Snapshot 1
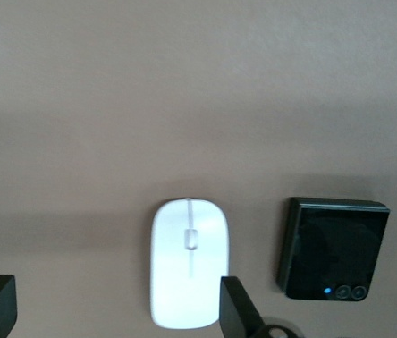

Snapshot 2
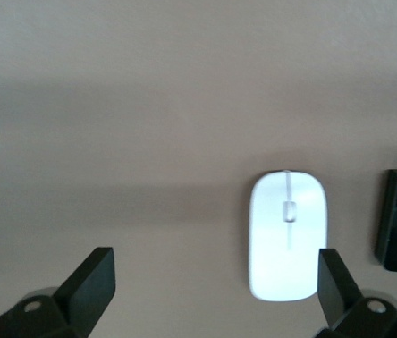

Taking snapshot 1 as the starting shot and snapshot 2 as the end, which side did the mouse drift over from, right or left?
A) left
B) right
A) left
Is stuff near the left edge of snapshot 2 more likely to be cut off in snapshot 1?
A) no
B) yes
B) yes
